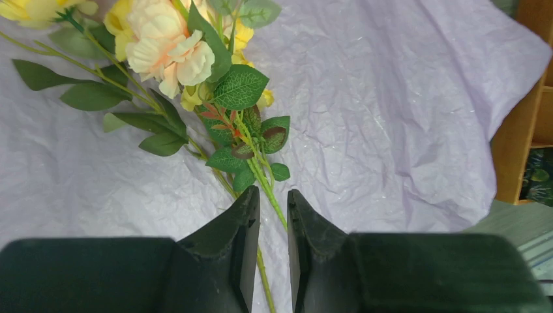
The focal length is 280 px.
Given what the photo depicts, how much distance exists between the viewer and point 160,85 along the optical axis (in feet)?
0.619

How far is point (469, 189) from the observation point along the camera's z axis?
0.369 metres

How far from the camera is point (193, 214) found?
0.921ft

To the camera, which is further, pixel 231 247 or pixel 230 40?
pixel 230 40

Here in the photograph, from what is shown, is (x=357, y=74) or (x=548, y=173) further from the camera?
(x=548, y=173)

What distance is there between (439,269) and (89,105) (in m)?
0.242

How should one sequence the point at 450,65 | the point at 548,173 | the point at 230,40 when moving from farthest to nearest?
1. the point at 548,173
2. the point at 450,65
3. the point at 230,40

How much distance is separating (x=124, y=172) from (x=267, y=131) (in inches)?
5.23

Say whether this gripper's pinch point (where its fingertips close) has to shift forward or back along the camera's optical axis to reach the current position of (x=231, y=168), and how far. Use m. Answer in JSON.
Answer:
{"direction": "forward", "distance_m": 0.109}

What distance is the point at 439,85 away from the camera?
35.2cm

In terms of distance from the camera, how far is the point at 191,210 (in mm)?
279

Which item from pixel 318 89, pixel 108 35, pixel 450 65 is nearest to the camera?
pixel 108 35

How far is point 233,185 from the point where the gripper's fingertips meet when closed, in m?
0.134

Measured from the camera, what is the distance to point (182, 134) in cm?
25.1

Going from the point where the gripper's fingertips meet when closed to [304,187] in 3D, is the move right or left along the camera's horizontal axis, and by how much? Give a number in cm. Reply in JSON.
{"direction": "right", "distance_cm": 3.4}

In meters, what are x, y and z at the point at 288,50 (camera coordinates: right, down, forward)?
(0.013, -0.112, 0.292)

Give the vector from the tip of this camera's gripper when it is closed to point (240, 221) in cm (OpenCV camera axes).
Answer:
(-0.9, 0.3, -5.5)

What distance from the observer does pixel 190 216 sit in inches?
11.01

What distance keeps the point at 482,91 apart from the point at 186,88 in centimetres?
38.8

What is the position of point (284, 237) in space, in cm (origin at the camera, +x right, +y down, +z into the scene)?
(1.0, 9.2, 33.0)

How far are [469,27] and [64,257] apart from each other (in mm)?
466

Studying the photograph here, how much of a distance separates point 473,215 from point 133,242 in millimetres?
447

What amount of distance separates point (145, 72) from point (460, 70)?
37.5cm

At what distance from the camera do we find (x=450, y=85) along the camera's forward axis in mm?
354

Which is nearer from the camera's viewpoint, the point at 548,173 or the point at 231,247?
the point at 231,247

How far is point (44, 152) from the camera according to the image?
0.727 feet

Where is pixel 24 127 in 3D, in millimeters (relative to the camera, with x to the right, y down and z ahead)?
(-195, -24, 215)
